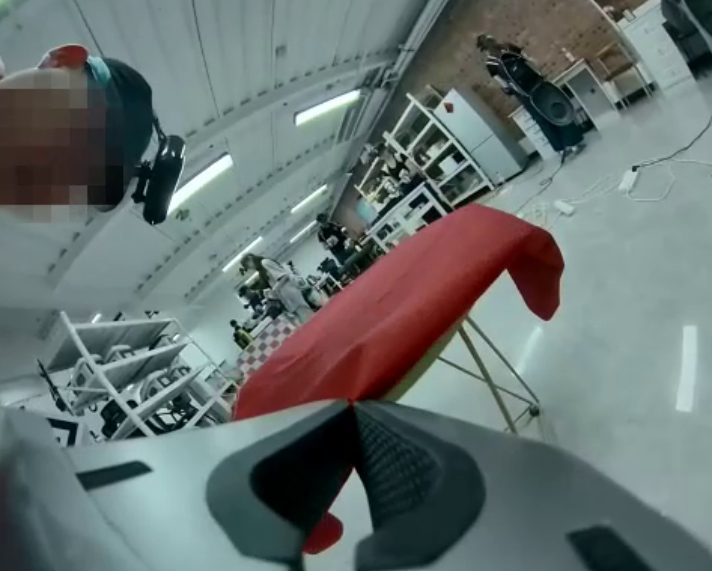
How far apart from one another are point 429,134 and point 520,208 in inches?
100.46

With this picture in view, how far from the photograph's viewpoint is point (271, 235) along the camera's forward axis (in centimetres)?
518.3

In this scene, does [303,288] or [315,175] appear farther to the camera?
[315,175]

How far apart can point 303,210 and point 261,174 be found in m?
1.777

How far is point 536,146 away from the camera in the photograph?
221.1 centimetres

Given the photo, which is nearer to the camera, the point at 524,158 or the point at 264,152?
the point at 524,158

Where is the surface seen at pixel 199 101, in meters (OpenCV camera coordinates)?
(-1.568, -1.856, 1.617)

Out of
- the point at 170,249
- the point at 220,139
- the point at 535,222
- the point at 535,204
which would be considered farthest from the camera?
the point at 170,249

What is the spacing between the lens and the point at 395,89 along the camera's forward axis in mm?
3453

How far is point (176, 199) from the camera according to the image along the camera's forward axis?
207.5cm

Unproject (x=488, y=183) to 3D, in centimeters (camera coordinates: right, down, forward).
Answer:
(206.3, -159.2, 306.0)

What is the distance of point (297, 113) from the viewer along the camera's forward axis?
2504 mm

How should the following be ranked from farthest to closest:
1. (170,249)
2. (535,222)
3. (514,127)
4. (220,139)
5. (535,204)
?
(170,249), (514,127), (220,139), (535,204), (535,222)

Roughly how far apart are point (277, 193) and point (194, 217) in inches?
74.91

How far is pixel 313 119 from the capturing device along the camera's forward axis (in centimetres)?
336.4

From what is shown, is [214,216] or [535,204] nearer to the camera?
[535,204]

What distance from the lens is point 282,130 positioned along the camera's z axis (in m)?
3.048

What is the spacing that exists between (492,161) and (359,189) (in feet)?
10.144

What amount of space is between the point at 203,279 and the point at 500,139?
639.1 centimetres

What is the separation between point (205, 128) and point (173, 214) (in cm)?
139.1

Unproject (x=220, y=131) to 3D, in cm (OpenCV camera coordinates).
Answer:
(-149.7, -171.0, 199.4)

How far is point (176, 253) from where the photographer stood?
3372 mm

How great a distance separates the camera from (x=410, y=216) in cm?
233.8
